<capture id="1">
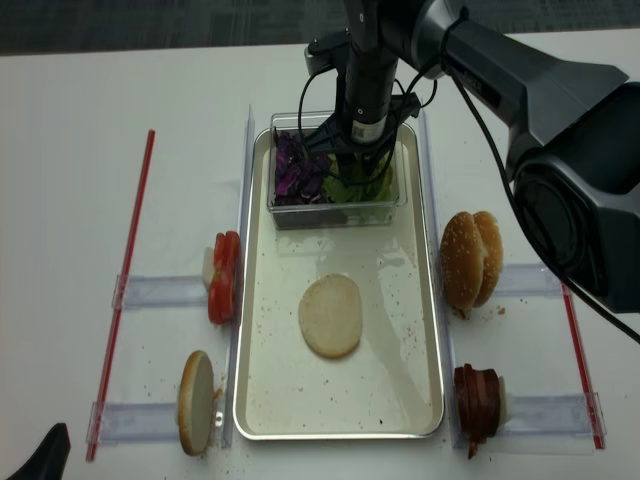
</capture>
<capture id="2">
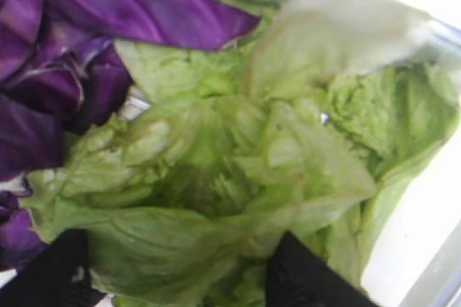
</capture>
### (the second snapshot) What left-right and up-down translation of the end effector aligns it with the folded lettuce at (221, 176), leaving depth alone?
right by 13 mm, up by 17 mm

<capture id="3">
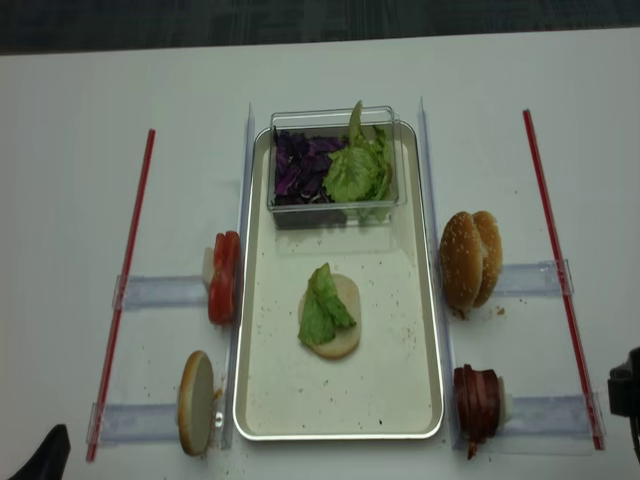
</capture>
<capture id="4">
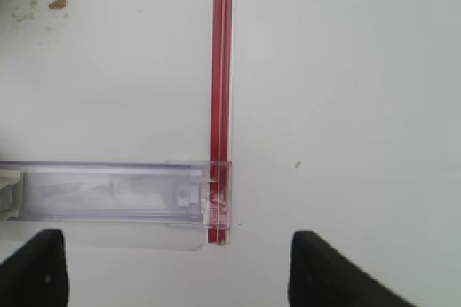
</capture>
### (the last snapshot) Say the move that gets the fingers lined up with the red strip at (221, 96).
right by 25 mm, up by 11 mm

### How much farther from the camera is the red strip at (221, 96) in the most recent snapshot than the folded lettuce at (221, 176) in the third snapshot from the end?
110 mm

